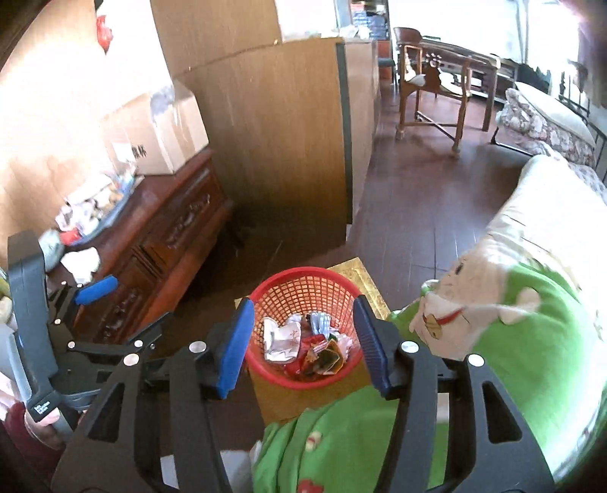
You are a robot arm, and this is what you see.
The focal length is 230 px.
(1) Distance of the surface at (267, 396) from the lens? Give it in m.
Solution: 0.411
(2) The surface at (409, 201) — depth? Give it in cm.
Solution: 98.5
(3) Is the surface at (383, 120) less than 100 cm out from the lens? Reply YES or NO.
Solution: NO
